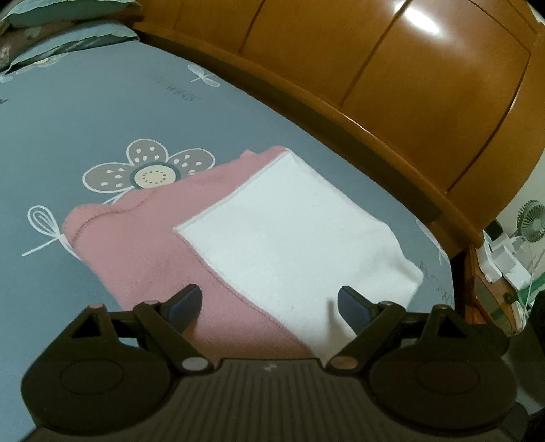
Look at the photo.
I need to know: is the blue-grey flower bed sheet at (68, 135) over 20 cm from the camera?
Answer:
Yes
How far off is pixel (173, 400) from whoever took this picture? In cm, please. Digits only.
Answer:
4.7
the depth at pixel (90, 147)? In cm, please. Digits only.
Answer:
25.1
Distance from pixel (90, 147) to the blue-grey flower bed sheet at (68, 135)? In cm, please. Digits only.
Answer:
5.1
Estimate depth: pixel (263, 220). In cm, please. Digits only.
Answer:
21.6
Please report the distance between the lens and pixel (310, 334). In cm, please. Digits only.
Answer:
16.2
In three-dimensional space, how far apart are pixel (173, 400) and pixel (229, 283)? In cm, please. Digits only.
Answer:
11.3
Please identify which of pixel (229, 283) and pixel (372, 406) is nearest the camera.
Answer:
pixel (372, 406)
